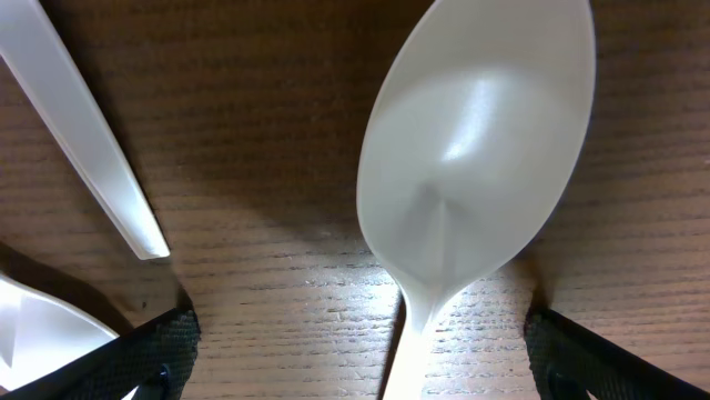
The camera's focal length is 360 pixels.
Suppose the white handle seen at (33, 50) gets flicked horizontally so it leaves the picture as soon as possible. Does it go right or left?
Answer:
left
As seen from the camera, a string stretched from the gripper to the white handle would run in which direction, left or right?
Answer:
left
